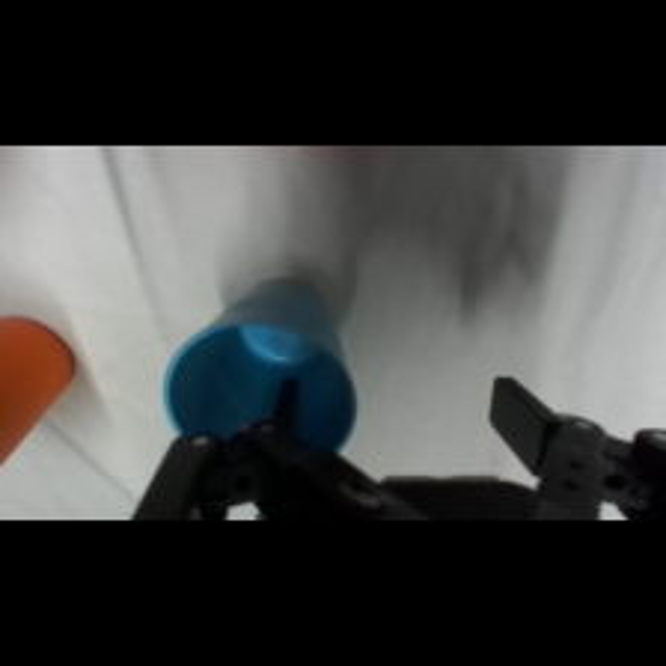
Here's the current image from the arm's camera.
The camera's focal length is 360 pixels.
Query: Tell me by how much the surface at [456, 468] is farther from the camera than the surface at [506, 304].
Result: 2 in
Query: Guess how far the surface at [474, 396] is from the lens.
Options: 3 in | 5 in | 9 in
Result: 9 in
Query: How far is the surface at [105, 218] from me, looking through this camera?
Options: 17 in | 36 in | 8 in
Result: 8 in
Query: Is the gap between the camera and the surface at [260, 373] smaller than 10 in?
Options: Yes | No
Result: Yes
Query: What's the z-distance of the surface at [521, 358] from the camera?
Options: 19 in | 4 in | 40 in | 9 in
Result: 9 in
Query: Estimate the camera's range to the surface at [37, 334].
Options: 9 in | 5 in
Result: 9 in
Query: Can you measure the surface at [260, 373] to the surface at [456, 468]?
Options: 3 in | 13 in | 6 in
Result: 6 in
